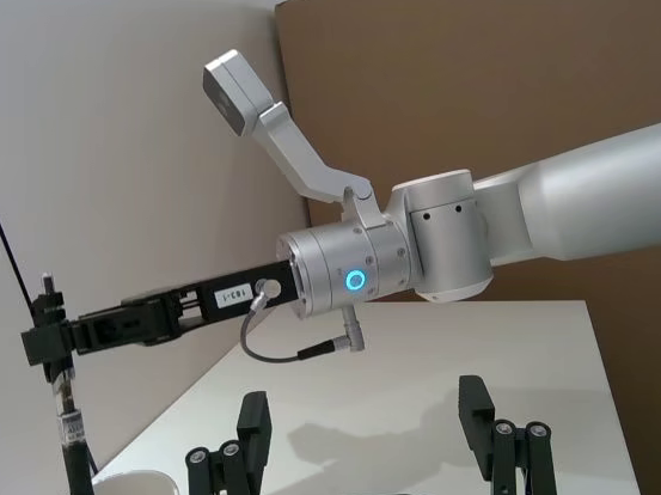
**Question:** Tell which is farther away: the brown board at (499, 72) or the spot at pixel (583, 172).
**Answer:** brown board at (499, 72)

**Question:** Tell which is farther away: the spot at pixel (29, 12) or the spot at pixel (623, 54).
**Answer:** spot at pixel (623, 54)

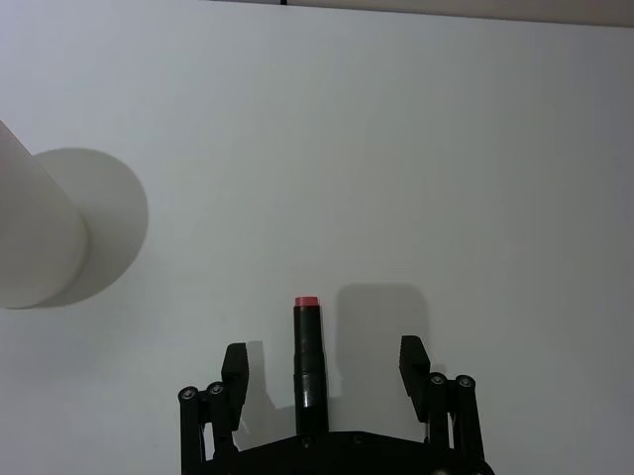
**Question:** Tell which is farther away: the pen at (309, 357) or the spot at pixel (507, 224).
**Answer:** spot at pixel (507, 224)

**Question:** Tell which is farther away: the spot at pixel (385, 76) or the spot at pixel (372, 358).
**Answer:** spot at pixel (385, 76)

